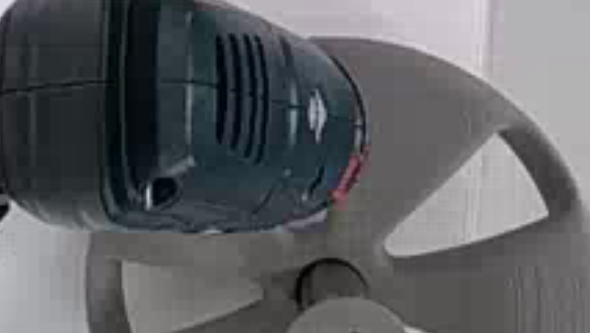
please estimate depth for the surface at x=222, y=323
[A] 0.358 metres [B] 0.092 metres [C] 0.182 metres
[A]
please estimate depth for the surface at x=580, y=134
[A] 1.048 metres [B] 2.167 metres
[A]
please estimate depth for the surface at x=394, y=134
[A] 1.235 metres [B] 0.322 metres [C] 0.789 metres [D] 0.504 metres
[B]
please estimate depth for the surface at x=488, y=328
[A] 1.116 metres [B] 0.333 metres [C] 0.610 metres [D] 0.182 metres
[B]
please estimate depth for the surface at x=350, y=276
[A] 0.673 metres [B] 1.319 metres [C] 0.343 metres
[C]
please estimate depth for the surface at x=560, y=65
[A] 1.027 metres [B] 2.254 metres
[A]
